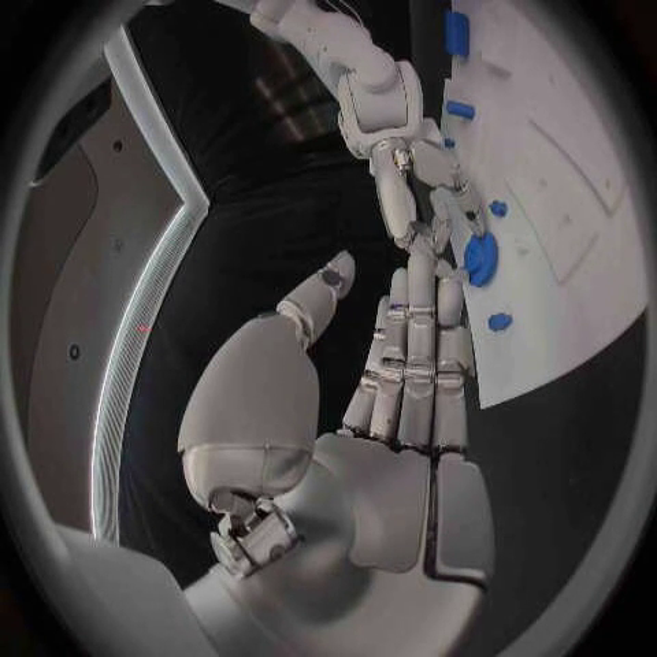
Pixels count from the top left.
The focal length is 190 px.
The image puts the point at x=174, y=292 at a depth of 113.5 cm.
The camera is separated from the point at x=330, y=201 by 103.8 cm.
The point at x=245, y=227 and the gear at x=479, y=258 sit about 134.9 cm from each other.
The distance between the lens and the gear at x=479, y=258 is 18.1 cm.
Looking through the camera, the point at x=225, y=274 is about 101.7 cm away.
Relative to the camera, the point at x=236, y=219 sits at a depth of 124.2 cm.
The straight-line distance between the point at x=242, y=136 and the point at x=225, y=274 is 89.7 cm.
In this image, the depth of the point at x=245, y=227 is roughly 115.7 cm.
